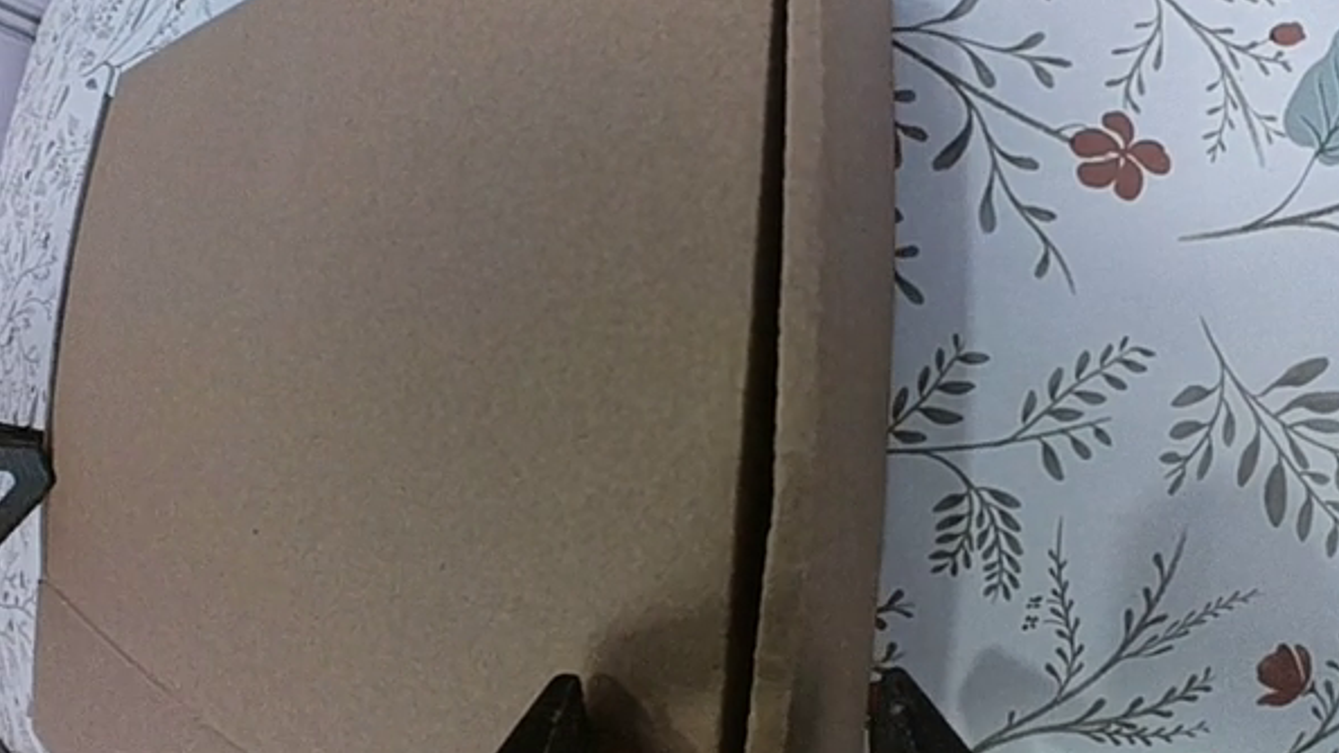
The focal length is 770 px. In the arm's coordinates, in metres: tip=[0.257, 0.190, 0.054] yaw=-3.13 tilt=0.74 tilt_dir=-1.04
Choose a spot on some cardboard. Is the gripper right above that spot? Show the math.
Cardboard: at (476, 339)
Spot straight below the gripper: (727, 707)
Gap right in the picture ≈ -0.037 m
Gap up in the picture ≈ 0.051 m
Picture right, in the arm's axes = (cos(yaw), sin(yaw)) = (cos(-3.13), sin(-3.13)) = (-1.000, -0.012)
Picture up, in the arm's axes = (-sin(yaw), cos(yaw)) = (0.012, -1.000)
Move = gap right × picture right + gap up × picture up = -0.037 × (-1.000, -0.012) + 0.051 × (0.012, -1.000) = (0.038, -0.051) m
Goal = tip + move = (0.257, 0.190) + (0.038, -0.051) = (0.295, 0.139) m
Distance to move = √(0.038² + (-0.051)²) = 0.064 m
Lined up (within 0.02 m)? 0.064 ≥ 0.02, so no
